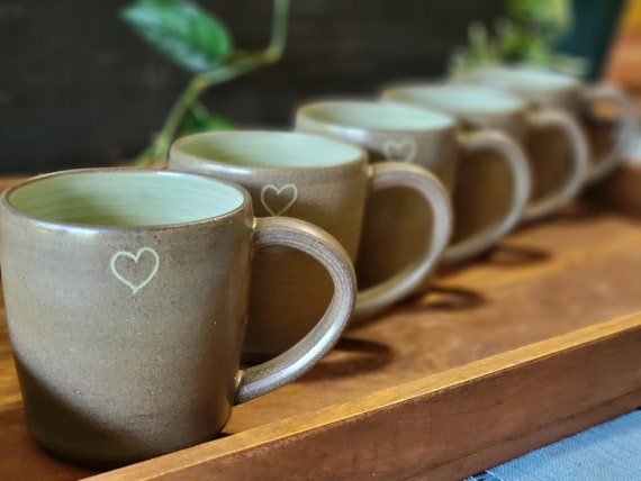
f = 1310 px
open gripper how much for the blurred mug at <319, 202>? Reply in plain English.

For the blurred mug at <319, 202>, the width is 113 mm.

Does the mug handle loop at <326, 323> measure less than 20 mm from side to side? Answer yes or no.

no

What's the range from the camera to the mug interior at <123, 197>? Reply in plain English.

The mug interior at <123, 197> is at a depth of 504 mm.

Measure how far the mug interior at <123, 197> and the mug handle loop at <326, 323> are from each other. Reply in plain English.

distance from the mug interior at <123, 197> to the mug handle loop at <326, 323> is roughly 92 mm

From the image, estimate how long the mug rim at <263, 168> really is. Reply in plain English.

The estimate for the length of the mug rim at <263, 168> is 82 mm.

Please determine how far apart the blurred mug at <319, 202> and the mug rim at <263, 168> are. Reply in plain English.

The actual distance between the blurred mug at <319, 202> and the mug rim at <263, 168> is close to 29 mm.

